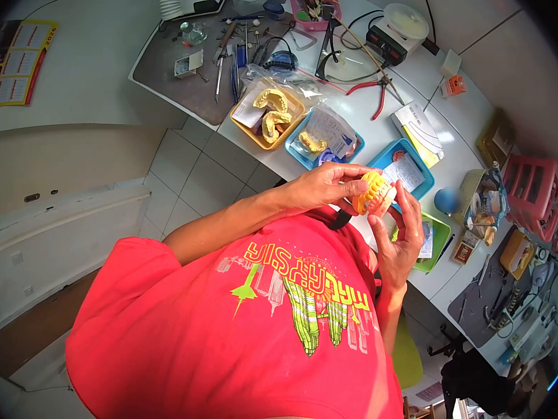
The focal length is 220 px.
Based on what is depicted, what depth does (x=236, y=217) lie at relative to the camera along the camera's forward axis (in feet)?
1.00

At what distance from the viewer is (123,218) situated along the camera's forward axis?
4.737 feet

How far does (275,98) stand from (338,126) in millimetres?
139

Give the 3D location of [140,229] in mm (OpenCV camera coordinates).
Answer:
(-1292, 178, 1706)

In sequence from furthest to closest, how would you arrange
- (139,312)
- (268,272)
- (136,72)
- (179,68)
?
(136,72)
(179,68)
(268,272)
(139,312)

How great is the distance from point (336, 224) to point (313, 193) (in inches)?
4.78

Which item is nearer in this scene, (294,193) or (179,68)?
(294,193)

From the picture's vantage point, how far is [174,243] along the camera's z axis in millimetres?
315

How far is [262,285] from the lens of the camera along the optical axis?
8.15 inches

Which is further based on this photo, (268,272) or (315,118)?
(315,118)

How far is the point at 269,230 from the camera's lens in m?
0.32

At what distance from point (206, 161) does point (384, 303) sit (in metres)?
1.40

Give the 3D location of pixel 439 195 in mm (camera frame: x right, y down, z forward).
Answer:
(406, -39, 429)

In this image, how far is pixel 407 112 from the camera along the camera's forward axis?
1.265ft

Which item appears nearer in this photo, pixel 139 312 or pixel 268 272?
pixel 139 312

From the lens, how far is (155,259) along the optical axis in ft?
0.85

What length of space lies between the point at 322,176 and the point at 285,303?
17.1 centimetres

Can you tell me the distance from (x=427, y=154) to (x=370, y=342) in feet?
1.38

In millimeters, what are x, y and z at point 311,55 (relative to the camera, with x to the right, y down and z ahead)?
(85, -378, 423)

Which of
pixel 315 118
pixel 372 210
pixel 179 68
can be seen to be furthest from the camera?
pixel 179 68

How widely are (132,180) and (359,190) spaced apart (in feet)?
6.79

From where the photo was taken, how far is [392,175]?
449 mm

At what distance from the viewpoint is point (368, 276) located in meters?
0.34
